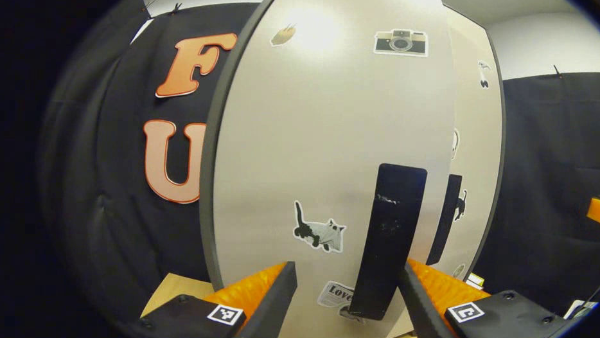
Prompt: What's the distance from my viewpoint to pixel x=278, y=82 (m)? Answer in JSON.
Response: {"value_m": 0.155}

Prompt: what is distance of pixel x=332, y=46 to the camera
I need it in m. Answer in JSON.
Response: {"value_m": 0.139}

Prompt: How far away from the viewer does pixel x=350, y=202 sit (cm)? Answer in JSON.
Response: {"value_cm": 13.4}

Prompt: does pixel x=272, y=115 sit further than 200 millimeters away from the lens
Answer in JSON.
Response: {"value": false}

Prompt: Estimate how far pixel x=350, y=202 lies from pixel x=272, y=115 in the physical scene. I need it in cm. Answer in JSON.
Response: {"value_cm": 9.5}

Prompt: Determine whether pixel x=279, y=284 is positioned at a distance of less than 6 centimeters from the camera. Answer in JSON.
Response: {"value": false}

